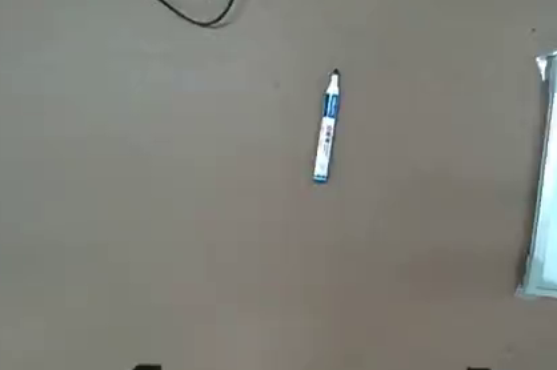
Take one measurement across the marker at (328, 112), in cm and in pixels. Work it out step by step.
Physical span ≈ 13.7 cm
Edges: (319, 183), (335, 69)
Apparent span = √((335 − 319)² + (183 − 69)²) = 115 px
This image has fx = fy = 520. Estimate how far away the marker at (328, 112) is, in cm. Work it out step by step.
Depth = focal length × physical span / apparent span = 520 × 13.7 / 115 = 61.9 cm
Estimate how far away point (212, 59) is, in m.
0.619
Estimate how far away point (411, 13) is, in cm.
60.8
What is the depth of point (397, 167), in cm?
63.7
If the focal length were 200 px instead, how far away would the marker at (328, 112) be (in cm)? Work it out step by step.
Depth = focal length × physical span / apparent span = 200 × 13.7 / 115 = 23.8 cm
